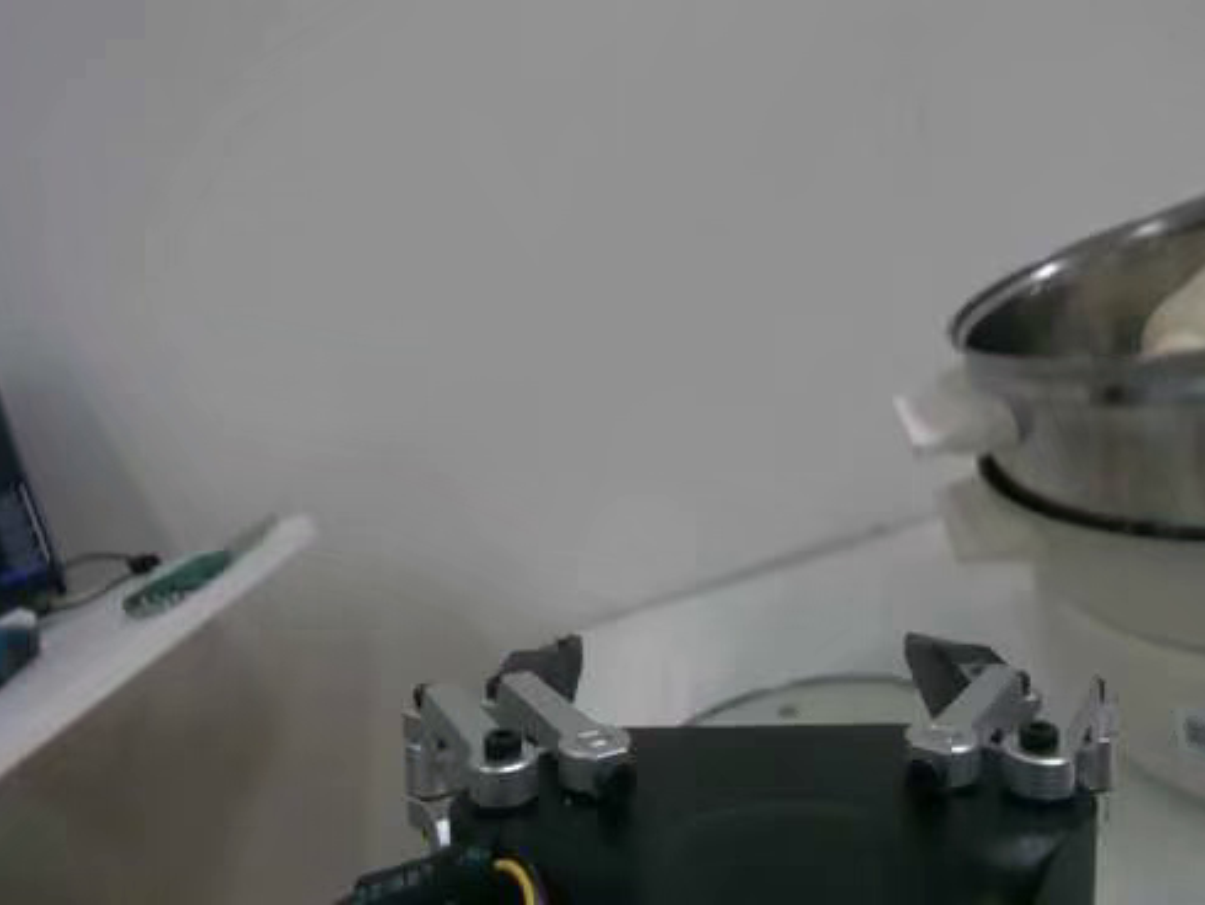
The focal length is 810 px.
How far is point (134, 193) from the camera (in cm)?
69.6
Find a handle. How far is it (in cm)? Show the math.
Pixel: (960, 421)
Endpoints: (910, 442), (998, 398)
Size in the image = √((998 - 910)² + (442 - 398)²) = 98 px
Actual size ≈ 4.3 cm
Depth = focal length · actual size / size in the image = 810 · 4.3 / 98 = 35.5 cm
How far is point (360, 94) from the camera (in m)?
0.656
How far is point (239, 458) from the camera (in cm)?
76.4
